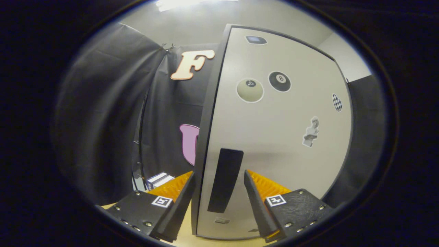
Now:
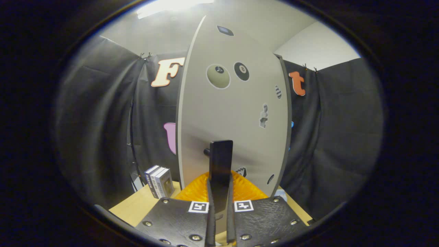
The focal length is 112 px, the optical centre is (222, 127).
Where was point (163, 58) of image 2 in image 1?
[188, 50]
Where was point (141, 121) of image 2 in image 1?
[154, 118]
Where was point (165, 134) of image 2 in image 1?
[180, 137]
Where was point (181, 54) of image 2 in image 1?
[209, 46]
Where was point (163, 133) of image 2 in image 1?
[178, 135]
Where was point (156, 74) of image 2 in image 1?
[177, 66]
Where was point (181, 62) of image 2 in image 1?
[209, 55]
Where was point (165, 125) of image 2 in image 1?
[181, 127]
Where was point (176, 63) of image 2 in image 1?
[202, 55]
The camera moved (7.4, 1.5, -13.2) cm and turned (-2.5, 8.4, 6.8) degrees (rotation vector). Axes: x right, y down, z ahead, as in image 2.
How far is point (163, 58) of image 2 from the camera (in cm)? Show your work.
Match in image 1: (188, 50)
Lens distortion: too large to triangulate
Estimated depth: about 71.0 cm
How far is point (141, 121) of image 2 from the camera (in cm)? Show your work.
Match in image 1: (154, 118)
Lens distortion: too large to triangulate
Estimated depth: about 69.6 cm
